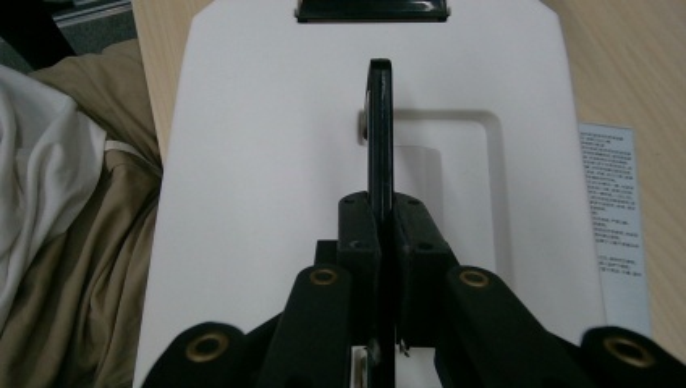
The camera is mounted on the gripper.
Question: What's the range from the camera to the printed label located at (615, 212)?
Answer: 185 mm

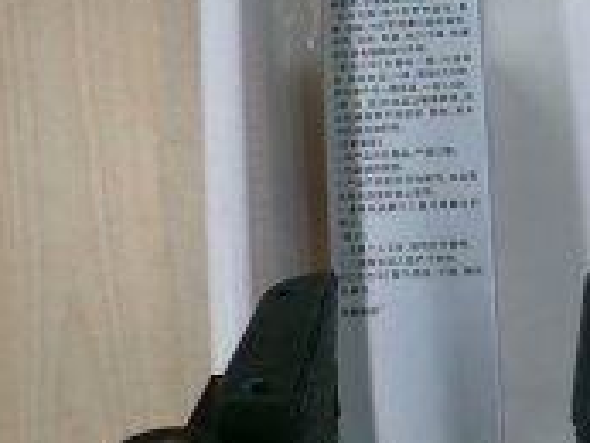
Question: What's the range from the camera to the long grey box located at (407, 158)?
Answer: 159 mm

